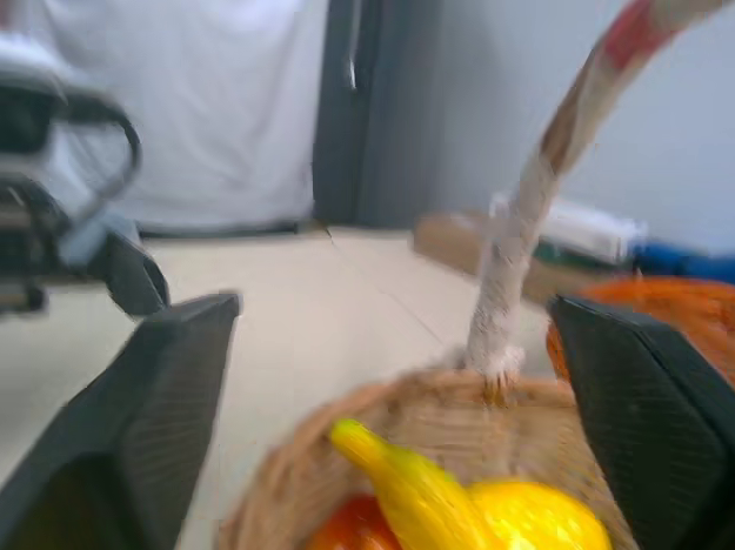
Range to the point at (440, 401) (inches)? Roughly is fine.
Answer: 9 in
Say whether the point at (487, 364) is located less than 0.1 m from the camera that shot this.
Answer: no
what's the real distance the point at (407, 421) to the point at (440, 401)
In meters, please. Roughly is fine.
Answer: 0.02 m
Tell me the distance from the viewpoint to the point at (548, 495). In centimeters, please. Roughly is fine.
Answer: 22 cm
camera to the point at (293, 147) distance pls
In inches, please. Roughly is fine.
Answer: 34 in
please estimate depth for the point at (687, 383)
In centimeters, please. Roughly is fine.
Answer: 6 cm
